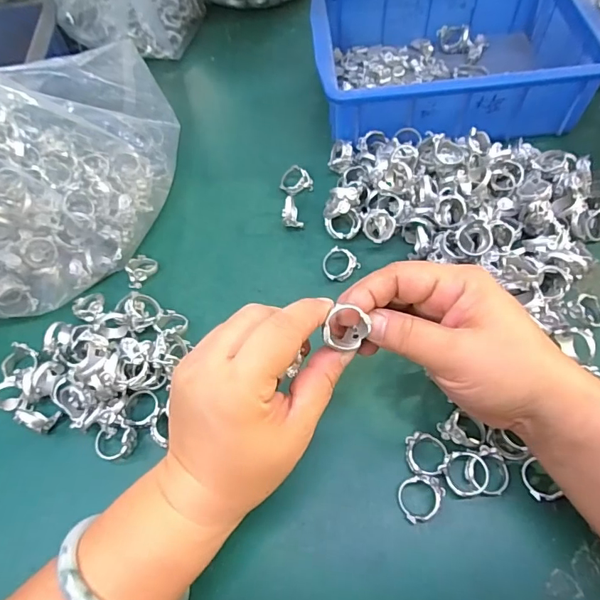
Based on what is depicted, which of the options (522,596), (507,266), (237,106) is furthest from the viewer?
(237,106)

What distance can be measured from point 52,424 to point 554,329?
35.3 centimetres

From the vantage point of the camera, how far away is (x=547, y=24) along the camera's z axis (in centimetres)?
44.0

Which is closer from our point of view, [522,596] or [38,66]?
[522,596]

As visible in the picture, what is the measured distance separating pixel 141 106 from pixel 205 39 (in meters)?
0.175

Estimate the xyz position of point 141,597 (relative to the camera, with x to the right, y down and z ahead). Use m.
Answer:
(-0.070, 0.132, 0.199)

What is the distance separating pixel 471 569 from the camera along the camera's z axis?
25.8 centimetres

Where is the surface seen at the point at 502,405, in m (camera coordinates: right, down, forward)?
(0.096, 0.050, 0.212)

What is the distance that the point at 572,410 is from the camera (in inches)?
8.21

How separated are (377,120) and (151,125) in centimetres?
21.5

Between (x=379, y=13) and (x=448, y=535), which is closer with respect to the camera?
(x=448, y=535)

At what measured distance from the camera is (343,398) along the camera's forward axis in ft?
1.017

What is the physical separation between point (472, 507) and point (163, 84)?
510 millimetres

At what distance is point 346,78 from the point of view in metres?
0.459

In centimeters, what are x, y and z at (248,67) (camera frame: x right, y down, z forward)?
(-5.8, -26.3, 50.4)

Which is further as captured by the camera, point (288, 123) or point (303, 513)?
point (288, 123)

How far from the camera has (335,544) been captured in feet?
0.879

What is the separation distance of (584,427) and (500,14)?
0.454 m

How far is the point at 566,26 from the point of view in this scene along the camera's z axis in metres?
0.411

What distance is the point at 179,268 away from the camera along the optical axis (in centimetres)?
37.7

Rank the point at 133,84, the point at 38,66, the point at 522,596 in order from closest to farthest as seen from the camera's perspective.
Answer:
the point at 522,596
the point at 38,66
the point at 133,84

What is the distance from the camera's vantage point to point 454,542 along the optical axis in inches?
10.39

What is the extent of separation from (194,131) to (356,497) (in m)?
0.382
